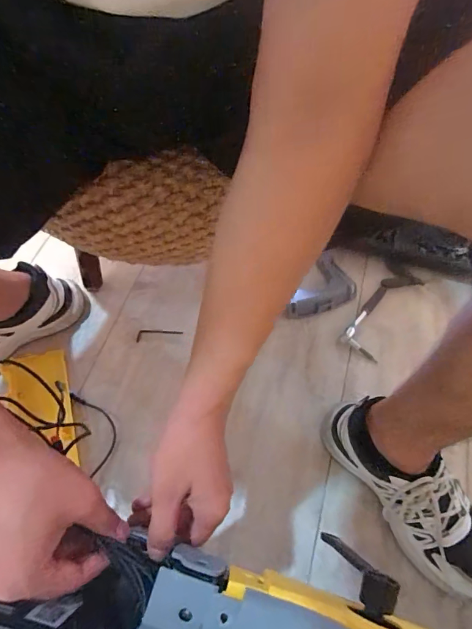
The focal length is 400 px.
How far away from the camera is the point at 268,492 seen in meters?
0.57

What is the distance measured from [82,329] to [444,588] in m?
0.64

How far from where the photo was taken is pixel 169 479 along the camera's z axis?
1.033ft

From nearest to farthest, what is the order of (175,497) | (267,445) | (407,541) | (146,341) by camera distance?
1. (175,497)
2. (407,541)
3. (267,445)
4. (146,341)

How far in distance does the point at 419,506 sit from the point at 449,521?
2.12 inches

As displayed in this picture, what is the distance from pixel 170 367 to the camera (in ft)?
2.23

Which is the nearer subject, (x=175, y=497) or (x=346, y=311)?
(x=175, y=497)

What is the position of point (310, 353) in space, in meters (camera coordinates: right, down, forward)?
(0.127, 0.065, 0.661)

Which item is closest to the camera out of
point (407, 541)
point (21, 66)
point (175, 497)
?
point (175, 497)

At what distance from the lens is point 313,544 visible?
518 millimetres

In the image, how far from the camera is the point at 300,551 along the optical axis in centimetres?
51.5

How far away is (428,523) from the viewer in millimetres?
458

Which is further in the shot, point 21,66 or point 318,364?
point 318,364

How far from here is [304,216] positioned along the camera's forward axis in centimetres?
25.6

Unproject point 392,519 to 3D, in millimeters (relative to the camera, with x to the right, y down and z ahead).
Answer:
(205, 267, 499)

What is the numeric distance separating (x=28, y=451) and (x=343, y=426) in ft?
1.27

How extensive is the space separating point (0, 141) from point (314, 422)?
0.52 metres

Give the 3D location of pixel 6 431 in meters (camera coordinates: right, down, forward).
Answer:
(-0.151, 0.077, 0.273)

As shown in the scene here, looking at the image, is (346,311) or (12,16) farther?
(346,311)

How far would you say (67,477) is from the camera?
0.29m

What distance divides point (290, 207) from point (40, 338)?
529mm

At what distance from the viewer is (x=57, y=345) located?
655mm

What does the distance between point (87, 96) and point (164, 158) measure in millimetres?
82
